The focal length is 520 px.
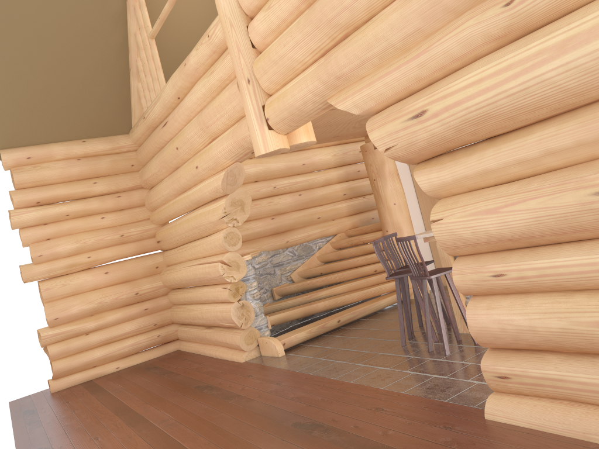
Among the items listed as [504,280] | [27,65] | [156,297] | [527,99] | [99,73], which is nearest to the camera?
[527,99]

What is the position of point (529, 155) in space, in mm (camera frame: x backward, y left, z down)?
(-3244, -1436, -433)

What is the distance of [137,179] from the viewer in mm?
10227

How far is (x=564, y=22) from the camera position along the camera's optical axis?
9.36ft

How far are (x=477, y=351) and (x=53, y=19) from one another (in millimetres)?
8212

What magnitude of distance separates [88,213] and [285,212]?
145 inches

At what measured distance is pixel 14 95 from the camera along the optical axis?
29.0 feet

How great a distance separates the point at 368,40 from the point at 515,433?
3048 mm

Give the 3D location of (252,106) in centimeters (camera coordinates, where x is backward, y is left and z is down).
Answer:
(-576, 52, -132)

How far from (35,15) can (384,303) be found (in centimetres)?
741

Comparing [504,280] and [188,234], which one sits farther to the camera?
[188,234]

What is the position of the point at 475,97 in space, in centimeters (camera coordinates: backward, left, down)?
(-331, -112, -81)

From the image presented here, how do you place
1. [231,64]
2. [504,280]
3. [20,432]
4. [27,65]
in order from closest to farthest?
[504,280] < [231,64] < [20,432] < [27,65]

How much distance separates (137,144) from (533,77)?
866 centimetres

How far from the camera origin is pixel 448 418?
3.94m

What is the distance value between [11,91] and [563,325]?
29.7 feet

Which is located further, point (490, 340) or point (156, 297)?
point (156, 297)

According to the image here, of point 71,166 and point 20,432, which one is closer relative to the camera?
point 20,432

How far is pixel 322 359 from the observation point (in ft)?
21.8

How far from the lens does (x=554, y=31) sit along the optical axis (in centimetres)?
288

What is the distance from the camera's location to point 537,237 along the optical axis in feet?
10.7

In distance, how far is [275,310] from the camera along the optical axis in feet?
28.9

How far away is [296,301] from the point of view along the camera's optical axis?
886cm
